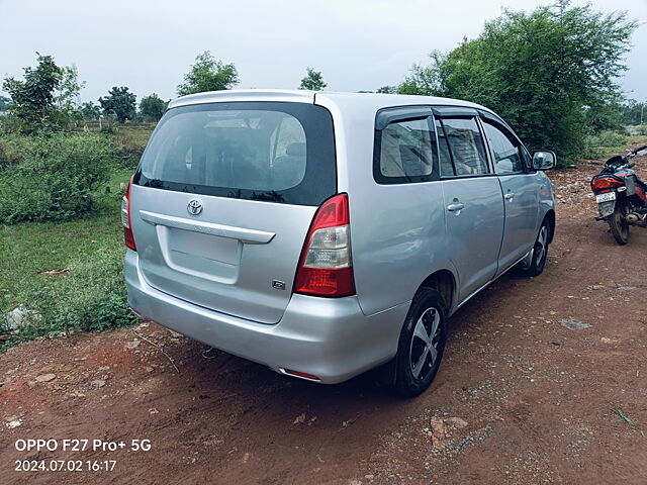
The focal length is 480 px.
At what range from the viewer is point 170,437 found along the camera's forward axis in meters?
2.71

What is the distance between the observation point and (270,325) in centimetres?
243

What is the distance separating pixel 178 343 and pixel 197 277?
1.39 metres

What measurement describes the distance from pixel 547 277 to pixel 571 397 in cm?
270

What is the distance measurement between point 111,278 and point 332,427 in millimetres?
2965

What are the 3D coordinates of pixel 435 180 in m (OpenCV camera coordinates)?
(0.71, -0.39, 3.06)

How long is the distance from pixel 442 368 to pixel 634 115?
9230cm

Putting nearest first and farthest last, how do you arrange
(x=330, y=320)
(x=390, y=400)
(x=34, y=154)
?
(x=330, y=320)
(x=390, y=400)
(x=34, y=154)

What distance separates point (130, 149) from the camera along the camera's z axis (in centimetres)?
2048

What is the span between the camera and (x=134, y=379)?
3332 mm

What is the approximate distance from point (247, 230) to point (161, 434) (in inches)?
51.5

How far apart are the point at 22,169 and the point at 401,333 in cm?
1037

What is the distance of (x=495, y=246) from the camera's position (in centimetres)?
392

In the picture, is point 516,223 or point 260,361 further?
point 516,223

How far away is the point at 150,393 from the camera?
10.3ft

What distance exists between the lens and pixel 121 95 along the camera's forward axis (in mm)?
44062

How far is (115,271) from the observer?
4973 mm

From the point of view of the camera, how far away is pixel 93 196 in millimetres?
10938

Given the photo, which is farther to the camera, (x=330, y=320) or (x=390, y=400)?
(x=390, y=400)

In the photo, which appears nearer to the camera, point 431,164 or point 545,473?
point 545,473

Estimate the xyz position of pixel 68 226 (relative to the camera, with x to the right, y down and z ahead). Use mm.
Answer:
(-5140, -316, 9703)

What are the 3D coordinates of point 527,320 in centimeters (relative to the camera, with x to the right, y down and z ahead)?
(181, 70, 429)

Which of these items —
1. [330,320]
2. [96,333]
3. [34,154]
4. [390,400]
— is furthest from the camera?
[34,154]
